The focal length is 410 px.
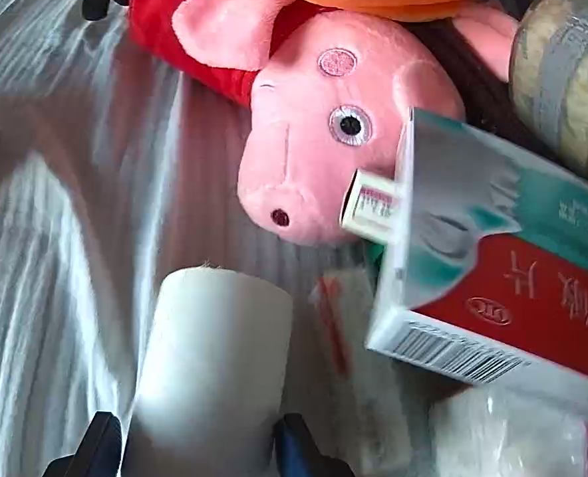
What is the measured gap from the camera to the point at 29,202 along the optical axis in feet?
0.55

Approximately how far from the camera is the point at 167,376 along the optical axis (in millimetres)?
98

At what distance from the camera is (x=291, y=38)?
0.16 meters

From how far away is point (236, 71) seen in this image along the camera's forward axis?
175 millimetres

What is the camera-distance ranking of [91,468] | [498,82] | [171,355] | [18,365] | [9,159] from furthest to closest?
[9,159] → [498,82] → [18,365] → [171,355] → [91,468]

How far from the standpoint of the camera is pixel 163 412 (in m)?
0.09

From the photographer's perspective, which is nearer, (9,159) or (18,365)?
(18,365)

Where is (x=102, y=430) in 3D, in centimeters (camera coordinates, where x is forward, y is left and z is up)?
(8.9, 4.8, -4.9)

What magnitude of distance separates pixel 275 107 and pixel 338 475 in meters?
0.13

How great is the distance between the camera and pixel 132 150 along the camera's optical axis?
0.19 meters

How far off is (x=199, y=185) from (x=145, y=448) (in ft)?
0.41

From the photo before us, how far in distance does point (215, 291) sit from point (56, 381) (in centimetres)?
8.6

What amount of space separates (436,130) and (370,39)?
0.161 feet

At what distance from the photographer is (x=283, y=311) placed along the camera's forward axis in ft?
0.39

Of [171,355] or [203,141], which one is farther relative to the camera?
[203,141]

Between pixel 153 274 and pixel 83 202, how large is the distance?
0.169ft

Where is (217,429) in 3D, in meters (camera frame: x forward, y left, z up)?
(0.091, 0.018, -0.047)

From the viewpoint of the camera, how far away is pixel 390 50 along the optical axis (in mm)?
144

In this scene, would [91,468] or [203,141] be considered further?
[203,141]

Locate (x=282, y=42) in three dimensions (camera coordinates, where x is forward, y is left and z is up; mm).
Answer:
(157, 1, 82)

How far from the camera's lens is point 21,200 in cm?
16.8

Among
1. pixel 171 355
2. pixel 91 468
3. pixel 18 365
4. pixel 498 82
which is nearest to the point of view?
pixel 91 468
